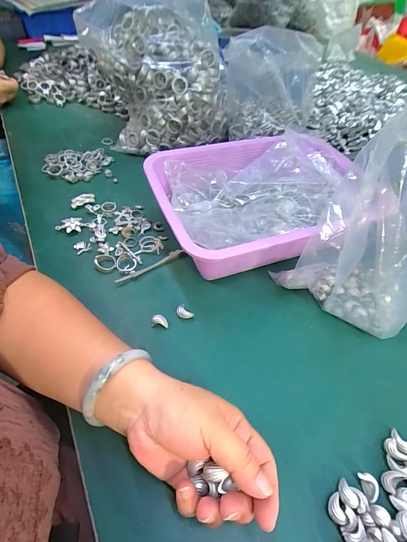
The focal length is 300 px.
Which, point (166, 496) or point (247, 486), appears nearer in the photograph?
point (247, 486)

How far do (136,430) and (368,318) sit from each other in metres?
0.28

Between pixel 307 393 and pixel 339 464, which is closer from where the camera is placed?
pixel 339 464

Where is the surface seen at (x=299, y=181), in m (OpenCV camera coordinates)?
(0.138, -0.130, 0.427)

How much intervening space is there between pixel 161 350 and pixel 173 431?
5.07 inches

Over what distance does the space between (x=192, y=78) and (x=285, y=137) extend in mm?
177

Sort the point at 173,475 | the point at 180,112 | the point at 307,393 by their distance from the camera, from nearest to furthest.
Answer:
the point at 173,475
the point at 307,393
the point at 180,112

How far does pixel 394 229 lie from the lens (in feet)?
1.03

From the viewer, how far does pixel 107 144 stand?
1.934ft

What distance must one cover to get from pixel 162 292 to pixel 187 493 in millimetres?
212

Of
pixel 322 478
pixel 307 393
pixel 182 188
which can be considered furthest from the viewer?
pixel 182 188

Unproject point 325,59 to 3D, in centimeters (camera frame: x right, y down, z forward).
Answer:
(40.2, -69.8, 97.5)

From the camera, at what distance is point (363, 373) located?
0.32 metres

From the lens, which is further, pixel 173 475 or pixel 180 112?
pixel 180 112

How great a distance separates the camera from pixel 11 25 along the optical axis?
0.86m

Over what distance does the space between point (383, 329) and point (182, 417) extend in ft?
0.86

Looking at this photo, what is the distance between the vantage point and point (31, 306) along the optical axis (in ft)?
0.87

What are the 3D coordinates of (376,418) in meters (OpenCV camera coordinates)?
(0.167, 0.143, 0.286)

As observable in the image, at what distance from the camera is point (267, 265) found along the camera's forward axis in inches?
15.83

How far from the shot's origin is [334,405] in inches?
11.53

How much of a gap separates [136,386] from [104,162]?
1.453ft

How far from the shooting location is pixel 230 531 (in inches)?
8.93

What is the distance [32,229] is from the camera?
41.6 centimetres
